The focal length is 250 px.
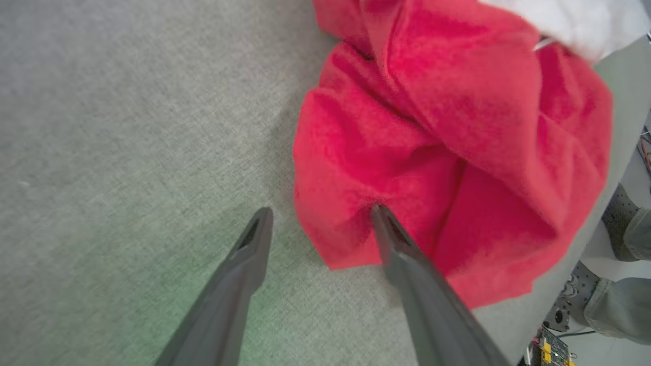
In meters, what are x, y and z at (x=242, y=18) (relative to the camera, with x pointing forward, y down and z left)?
(0.124, -0.081, 0.041)

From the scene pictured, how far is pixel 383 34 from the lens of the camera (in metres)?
0.085

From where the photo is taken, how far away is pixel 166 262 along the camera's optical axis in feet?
0.332

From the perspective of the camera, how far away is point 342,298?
126mm

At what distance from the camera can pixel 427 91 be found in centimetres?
8.6

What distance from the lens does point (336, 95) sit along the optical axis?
0.103 meters

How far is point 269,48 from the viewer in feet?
0.414

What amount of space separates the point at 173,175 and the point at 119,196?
0.022 meters

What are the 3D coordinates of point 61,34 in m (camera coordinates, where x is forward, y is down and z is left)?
(0.100, -0.063, 0.115)

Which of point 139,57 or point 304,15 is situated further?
point 304,15

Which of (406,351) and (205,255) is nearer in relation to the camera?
(205,255)

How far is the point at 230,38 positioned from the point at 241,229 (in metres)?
0.093

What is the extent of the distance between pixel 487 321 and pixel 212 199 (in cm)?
19.5

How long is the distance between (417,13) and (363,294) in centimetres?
12.7

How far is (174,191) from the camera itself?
105 mm

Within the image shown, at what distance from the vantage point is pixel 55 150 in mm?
94

